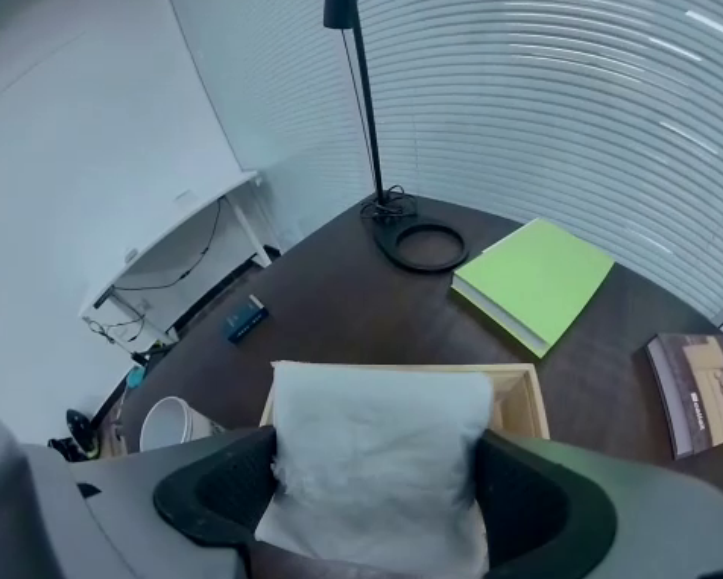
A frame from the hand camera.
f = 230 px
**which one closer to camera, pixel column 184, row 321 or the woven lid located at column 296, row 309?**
I can't spot any woven lid.

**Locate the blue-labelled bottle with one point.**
I can't spot any blue-labelled bottle.

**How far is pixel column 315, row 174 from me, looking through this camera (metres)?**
Approx. 0.938 metres.

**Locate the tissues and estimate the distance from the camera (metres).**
column 372, row 452, 0.068 metres

